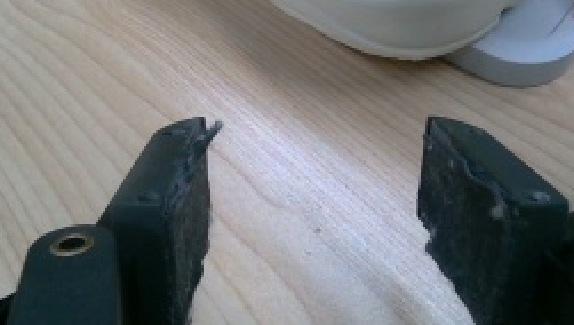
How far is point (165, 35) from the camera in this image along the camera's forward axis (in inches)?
8.18

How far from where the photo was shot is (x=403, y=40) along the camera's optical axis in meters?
0.15

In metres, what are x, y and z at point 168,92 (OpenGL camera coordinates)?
(-0.047, 0.027, -0.192)

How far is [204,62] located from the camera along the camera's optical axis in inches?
7.77

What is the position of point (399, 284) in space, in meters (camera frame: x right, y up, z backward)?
(0.032, -0.035, -0.147)

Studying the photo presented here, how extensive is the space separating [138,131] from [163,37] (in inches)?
1.84

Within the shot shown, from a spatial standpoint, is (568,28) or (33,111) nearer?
(568,28)

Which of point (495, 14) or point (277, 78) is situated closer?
point (495, 14)

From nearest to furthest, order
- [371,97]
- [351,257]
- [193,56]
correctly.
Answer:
1. [351,257]
2. [371,97]
3. [193,56]

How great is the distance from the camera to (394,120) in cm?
17.3

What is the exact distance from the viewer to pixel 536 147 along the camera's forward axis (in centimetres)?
16.1

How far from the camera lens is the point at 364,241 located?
0.505 feet

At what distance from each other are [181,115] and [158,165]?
4.25 inches

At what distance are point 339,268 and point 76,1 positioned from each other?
17.4cm

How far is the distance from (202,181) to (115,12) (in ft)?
0.52

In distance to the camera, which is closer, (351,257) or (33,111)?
(351,257)

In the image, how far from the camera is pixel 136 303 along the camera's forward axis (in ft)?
0.24

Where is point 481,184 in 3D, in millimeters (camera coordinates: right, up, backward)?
(31, -3, -80)

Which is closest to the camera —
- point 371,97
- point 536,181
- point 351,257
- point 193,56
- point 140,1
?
point 536,181

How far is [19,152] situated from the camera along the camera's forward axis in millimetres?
189

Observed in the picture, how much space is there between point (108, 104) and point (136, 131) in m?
0.02

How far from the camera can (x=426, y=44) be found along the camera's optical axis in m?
0.15

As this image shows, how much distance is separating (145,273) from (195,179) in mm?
19
